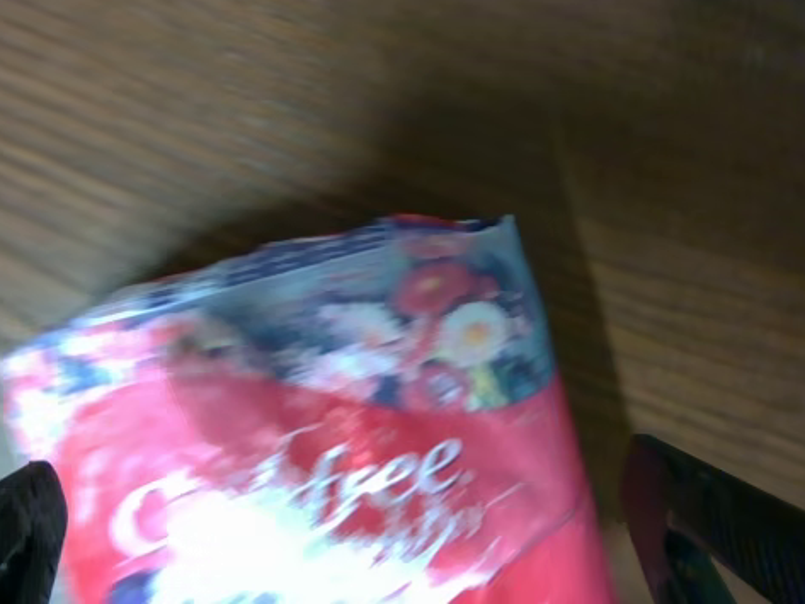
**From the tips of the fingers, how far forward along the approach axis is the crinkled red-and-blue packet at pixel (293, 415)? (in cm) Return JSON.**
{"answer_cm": 2.5}

